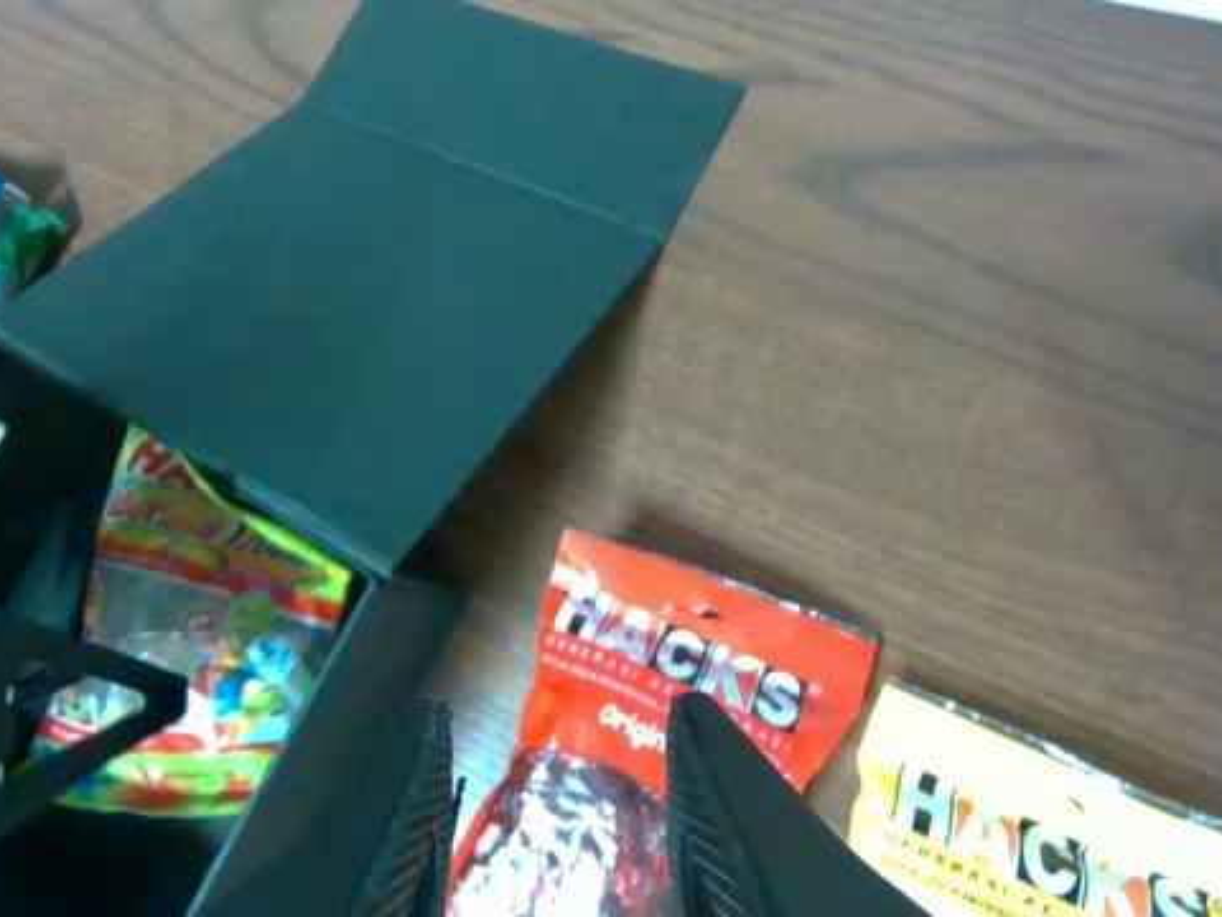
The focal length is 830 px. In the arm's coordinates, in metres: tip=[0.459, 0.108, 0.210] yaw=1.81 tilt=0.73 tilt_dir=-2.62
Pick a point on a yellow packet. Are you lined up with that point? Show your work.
Yellow packet: pixel (1004, 831)
Where the gripper would land if lowered vertically: (691, 708)
Offset right in the picture ≈ 0.096 m
Offset up in the picture ≈ -0.035 m
Picture right, in the arm's axes = (cos(yaw), sin(yaw)) = (cos(1.81), sin(1.81)) = (-0.237, 0.972)
Picture up, in the arm's axes = (-sin(yaw), cos(yaw)) = (-0.972, -0.237)
Move = offset right × picture right + offset up × picture up = 0.096 × (-0.237, 0.972) + (-0.035) × (-0.972, -0.237) = (0.011, 0.102) m
New position = tip + move = (0.459, 0.108) + (0.011, 0.102) = (0.470, 0.210) m
Distance to move = √(0.011² + 0.102²) = 0.103 m
Lined up (within 0.02 m)? 0.103 ≥ 0.02, so no
